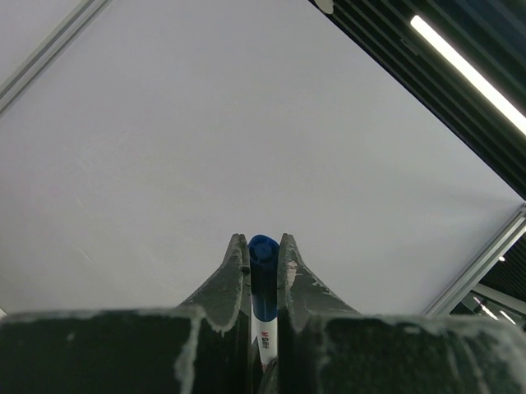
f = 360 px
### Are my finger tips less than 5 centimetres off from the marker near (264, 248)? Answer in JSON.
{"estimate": true}

